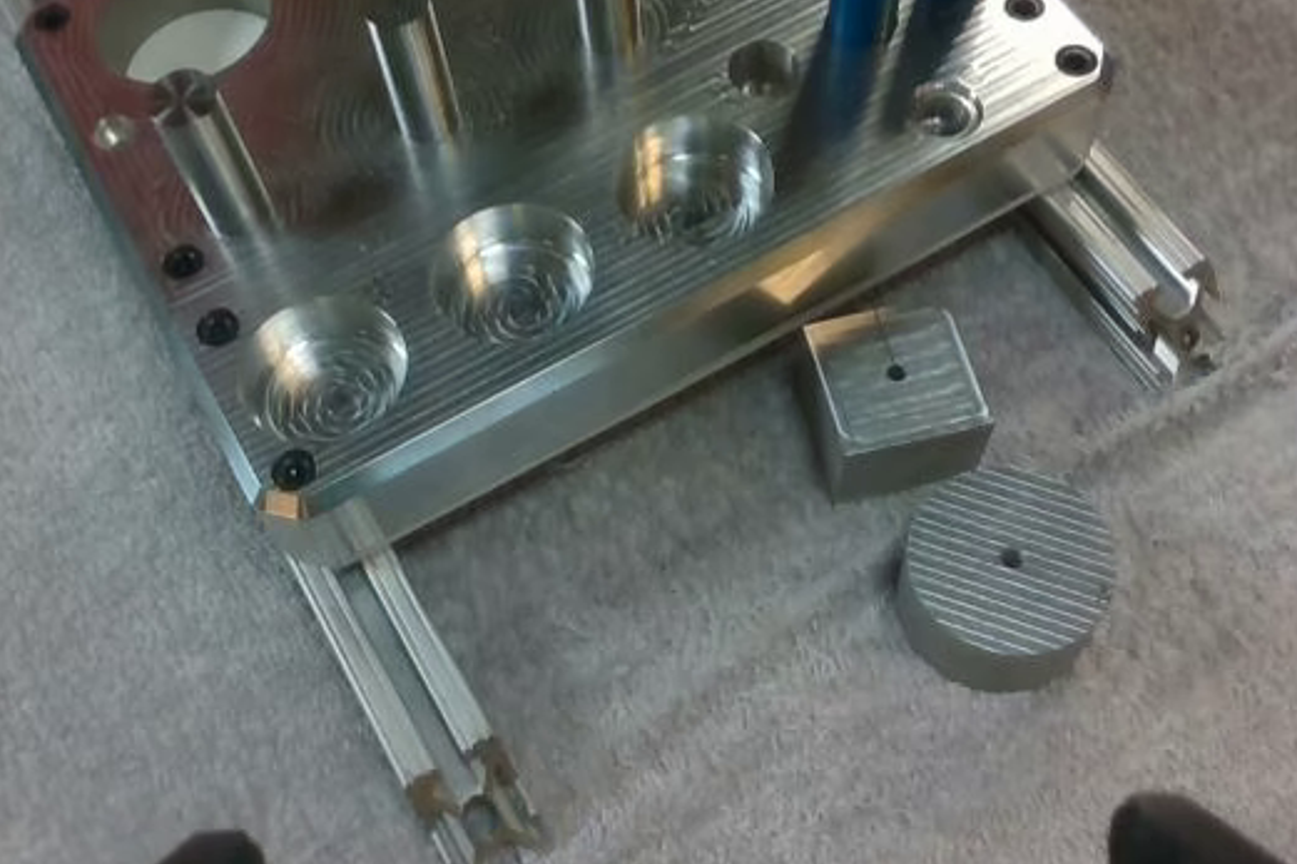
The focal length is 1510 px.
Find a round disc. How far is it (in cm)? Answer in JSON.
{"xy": [1004, 578], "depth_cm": 36.2}
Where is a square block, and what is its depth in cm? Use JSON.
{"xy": [892, 399], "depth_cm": 38.5}
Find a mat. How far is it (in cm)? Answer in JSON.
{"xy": [21, 653], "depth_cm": 40.1}
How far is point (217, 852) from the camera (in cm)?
9.1
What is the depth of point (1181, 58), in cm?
46.2
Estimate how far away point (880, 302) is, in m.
0.428
